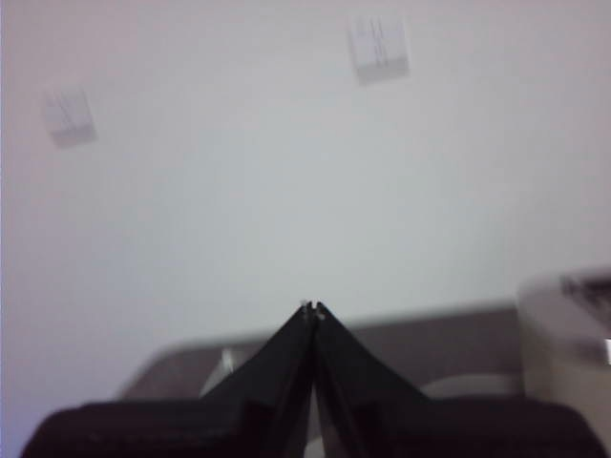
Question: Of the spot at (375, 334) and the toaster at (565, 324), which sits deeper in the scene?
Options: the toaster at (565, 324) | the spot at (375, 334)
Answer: the spot at (375, 334)

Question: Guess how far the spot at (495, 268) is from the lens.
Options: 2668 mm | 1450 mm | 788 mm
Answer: 788 mm

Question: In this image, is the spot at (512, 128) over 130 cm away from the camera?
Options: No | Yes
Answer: No

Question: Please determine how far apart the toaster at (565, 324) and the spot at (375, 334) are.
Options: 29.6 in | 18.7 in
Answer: 18.7 in

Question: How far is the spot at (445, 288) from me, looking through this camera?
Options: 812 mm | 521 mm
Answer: 812 mm

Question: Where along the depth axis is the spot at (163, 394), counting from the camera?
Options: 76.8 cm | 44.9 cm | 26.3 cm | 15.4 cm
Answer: 76.8 cm

